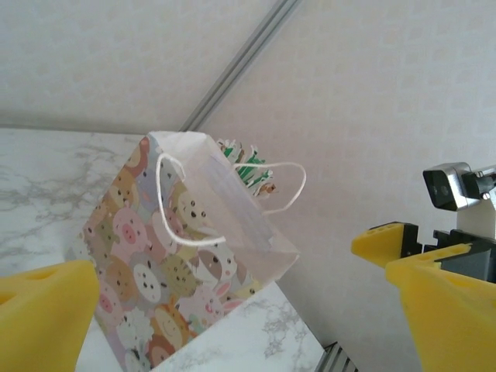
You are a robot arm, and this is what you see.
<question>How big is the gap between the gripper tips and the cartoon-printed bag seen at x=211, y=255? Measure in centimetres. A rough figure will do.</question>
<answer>The fingertips are 22 cm from the cartoon-printed bag.</answer>
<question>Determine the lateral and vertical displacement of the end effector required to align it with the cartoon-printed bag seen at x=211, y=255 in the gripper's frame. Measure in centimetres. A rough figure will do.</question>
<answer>Shift 4 cm left and 14 cm down.</answer>
